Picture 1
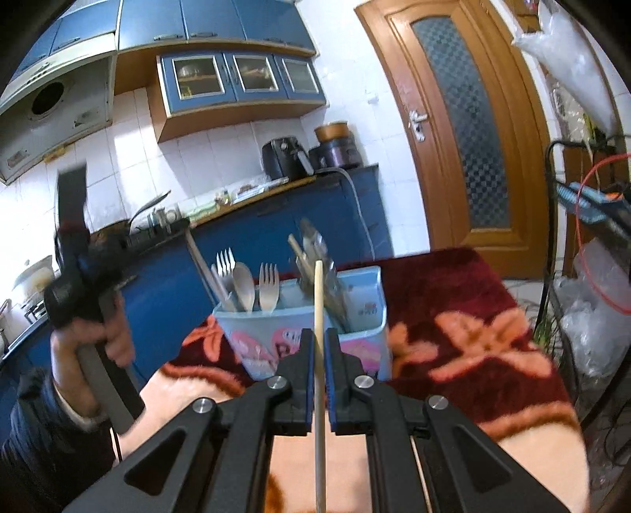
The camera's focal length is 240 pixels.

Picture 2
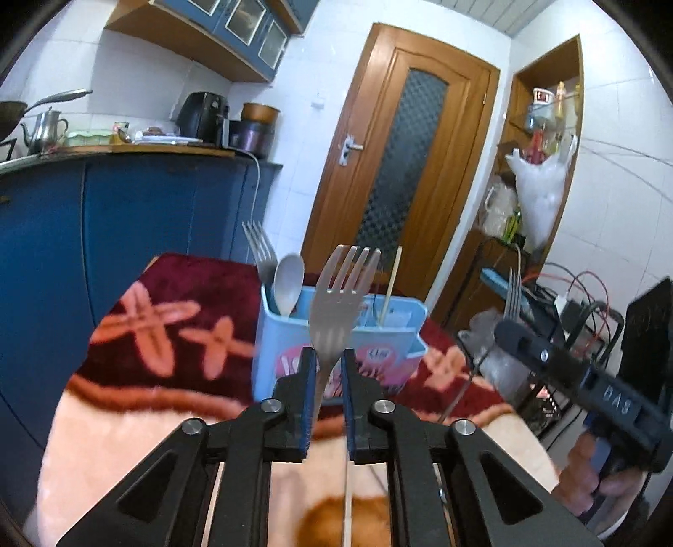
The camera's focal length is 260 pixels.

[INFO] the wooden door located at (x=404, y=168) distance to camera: 1328 mm
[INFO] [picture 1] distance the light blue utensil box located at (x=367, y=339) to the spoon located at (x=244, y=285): 165 mm
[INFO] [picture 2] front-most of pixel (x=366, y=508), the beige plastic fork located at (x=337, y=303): The beige plastic fork located at (x=337, y=303)
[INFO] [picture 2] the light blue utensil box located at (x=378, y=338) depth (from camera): 233 mm
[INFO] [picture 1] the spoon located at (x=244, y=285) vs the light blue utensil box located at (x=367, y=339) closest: The light blue utensil box
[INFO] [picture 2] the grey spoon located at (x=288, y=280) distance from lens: 241 mm
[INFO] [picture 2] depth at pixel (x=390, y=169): 1334 mm
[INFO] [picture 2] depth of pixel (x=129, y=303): 281 mm
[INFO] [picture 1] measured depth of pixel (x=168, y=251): 681 mm
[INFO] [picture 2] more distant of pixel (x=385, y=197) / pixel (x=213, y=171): Pixel (x=385, y=197)
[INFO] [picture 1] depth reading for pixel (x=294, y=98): 1195 mm
